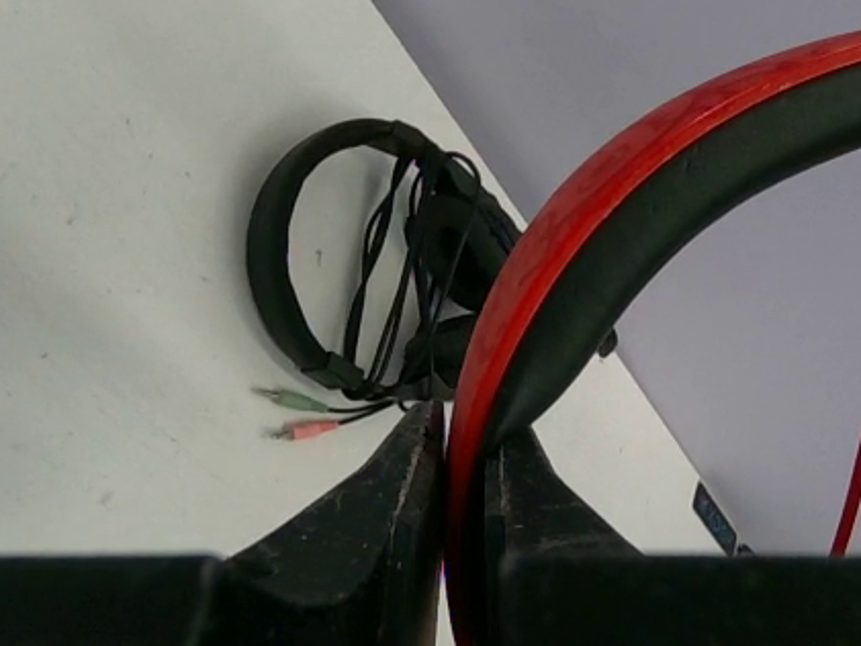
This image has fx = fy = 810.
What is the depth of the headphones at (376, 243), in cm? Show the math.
True size ~ 16.3 cm
Endpoints: (317, 383), (423, 133)
Apparent size = sqrt((423 - 317)**2 + (383 - 133)**2) = 272 px
Depth = focal length * true size / apparent size = 810 * 16.3 / 272 = 48.5 cm
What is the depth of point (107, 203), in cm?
38.0
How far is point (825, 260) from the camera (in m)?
0.567
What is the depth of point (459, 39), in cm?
54.4
